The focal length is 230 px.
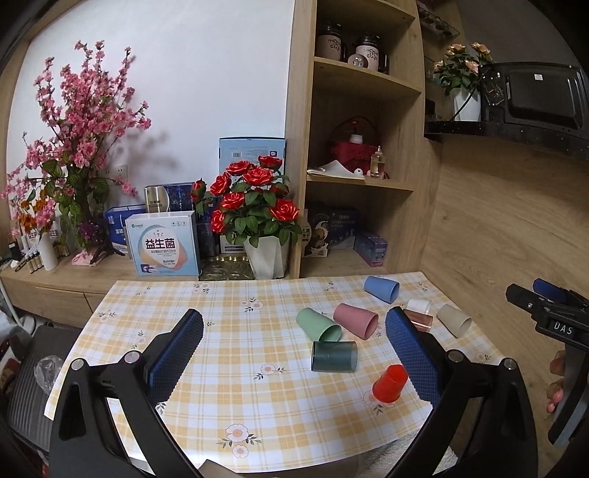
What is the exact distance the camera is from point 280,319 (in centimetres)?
59.0

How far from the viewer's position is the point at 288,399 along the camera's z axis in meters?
0.363

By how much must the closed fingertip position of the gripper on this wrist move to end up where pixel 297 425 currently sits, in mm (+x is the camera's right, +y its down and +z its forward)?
(9, 288, 180)

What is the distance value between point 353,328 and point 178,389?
0.427 m

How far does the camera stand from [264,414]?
329 millimetres

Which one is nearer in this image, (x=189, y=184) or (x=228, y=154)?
(x=189, y=184)

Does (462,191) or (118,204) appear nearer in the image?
(462,191)

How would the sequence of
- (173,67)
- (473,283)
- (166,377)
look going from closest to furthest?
(166,377) → (473,283) → (173,67)

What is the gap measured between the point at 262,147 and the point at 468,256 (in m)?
0.874

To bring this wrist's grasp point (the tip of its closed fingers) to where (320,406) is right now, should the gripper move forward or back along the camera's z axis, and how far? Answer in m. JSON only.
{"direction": "forward", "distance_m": 0.218}

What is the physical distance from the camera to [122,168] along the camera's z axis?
2.713ft

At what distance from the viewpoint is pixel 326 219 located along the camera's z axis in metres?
0.943

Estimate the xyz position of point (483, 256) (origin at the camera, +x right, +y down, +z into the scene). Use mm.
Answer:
(609, 40, 537)

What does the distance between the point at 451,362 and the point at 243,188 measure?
23.49 inches

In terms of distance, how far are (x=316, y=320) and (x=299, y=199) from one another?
1.161 feet

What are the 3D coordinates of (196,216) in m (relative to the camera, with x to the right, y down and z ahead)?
(-0.381, -0.109, 0.837)

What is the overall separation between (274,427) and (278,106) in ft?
3.585

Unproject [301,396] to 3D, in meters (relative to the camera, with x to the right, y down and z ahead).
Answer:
(0.016, 0.297, 0.372)

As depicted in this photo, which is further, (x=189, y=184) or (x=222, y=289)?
(x=189, y=184)

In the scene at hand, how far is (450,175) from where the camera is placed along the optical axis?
26.23 inches

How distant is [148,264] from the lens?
0.744 meters

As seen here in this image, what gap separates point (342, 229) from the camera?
3.452 feet

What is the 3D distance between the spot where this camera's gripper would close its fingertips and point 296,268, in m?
0.635

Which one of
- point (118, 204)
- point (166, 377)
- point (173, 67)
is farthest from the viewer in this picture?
point (118, 204)

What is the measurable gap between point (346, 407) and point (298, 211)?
0.523 metres

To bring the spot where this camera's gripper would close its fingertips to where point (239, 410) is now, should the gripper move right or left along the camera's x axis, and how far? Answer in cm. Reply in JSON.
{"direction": "left", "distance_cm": 10.0}

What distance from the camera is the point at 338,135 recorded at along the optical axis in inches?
34.32
